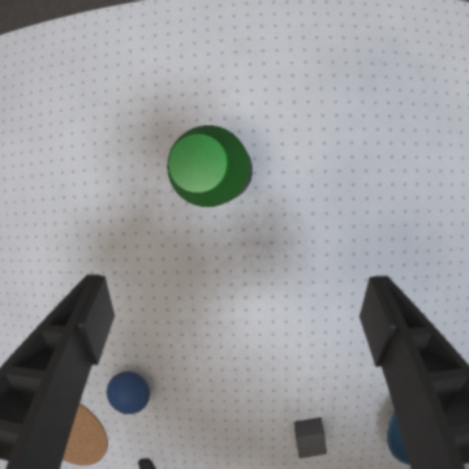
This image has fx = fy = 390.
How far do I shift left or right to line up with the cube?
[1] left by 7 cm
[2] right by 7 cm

2

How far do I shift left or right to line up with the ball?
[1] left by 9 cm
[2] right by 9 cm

1

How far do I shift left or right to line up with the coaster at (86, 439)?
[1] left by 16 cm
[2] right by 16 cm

1

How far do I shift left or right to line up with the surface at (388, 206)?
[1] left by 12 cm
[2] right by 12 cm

2

